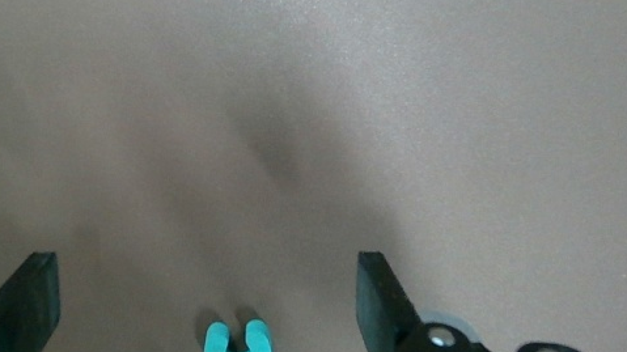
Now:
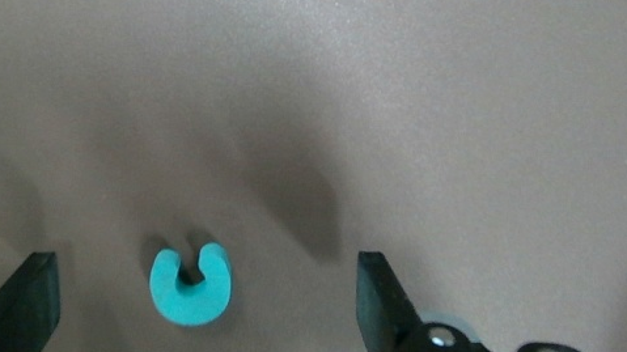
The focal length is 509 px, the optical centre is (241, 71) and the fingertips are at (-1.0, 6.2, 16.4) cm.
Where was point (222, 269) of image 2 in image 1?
[265, 344]
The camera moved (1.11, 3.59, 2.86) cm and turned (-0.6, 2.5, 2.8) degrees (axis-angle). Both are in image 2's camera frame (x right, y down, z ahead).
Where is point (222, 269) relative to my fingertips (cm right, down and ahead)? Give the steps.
Match in image 1: (265, 344)
Lens distortion: small
With the camera's turn undone = (265, 344) rotated by (0.6, -2.5, -2.8) degrees = (256, 336)
Shift in y = 336 − 269 = 67 px
Pixels from centre = 336 − 71 = 265 px
Depth = (focal length × move down − pixels from centre × move ahead) / shift = (509 × 3.59 − 265 × 2.86) / 67 = (1827.31 − 757.9) / 67 = 1069.41 / 67 = 16.0 cm
Right of the camera = (x − centre x) × depth / focal length = (222 − 241) × 16.0 / 509 = -0.6 cm
Down from the camera = (y − centre y) × depth / focal length = (269 − 71) × 16.0 / 509 = 6.2 cm
From the fingertips = (right, down, depth) − fingertips = (-0.6, 6.2, 16.0) − (-1.0, 6.2, 16.4) = (0.4, 0.0, -0.4) cm
If I closed now, would that point be between the fingertips? yes
